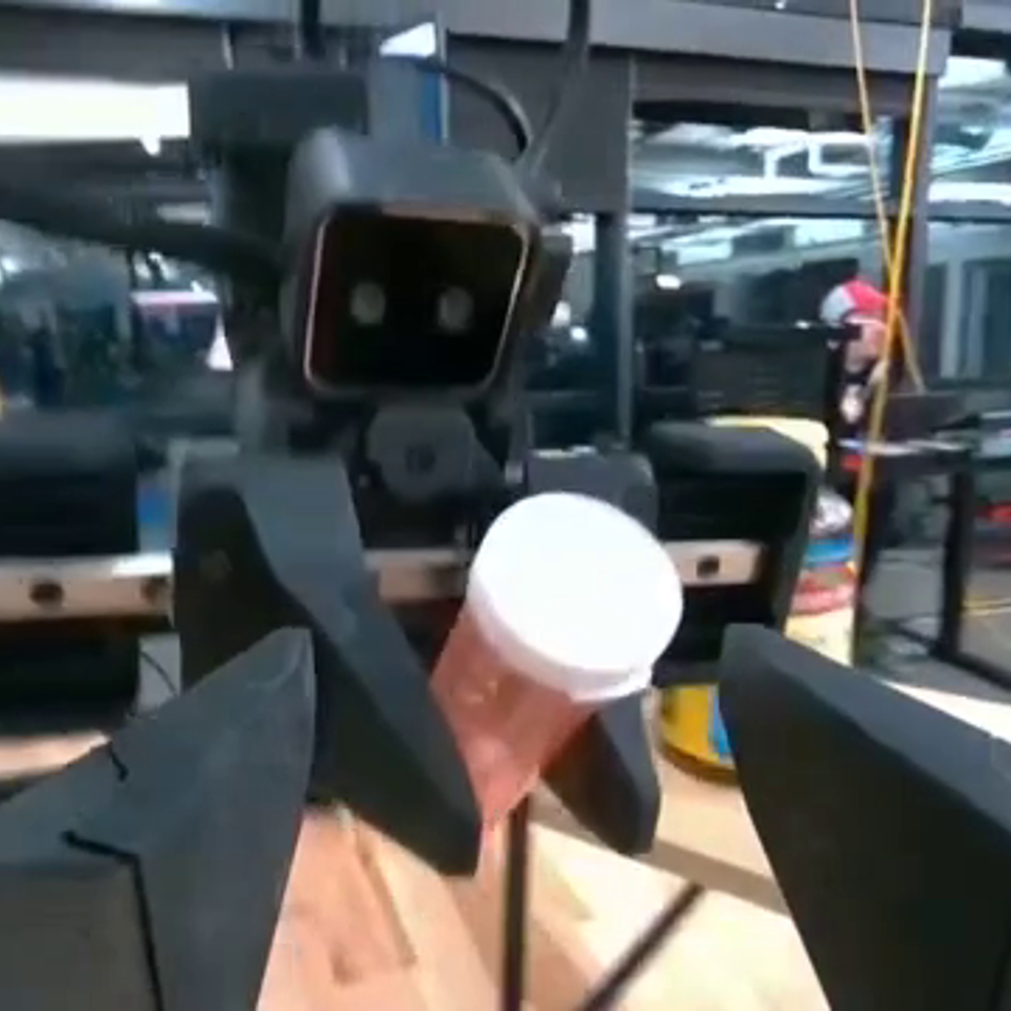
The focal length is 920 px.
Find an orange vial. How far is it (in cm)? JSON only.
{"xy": [574, 591], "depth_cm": 11.1}
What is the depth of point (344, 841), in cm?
59.4
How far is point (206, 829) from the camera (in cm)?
6.9
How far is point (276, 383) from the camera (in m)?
0.19
